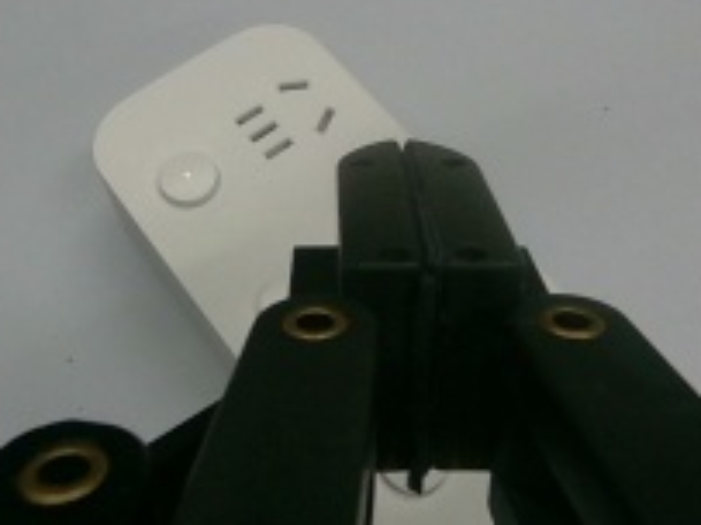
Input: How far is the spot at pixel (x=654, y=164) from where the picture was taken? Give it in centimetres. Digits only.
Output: 22.0
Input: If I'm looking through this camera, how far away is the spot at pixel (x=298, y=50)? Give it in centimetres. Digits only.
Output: 19.8
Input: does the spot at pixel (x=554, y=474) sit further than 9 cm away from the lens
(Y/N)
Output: N
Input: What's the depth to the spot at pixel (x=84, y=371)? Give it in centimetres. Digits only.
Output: 19.4
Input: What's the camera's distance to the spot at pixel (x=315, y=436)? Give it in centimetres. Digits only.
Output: 6.2
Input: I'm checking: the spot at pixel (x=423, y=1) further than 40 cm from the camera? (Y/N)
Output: N
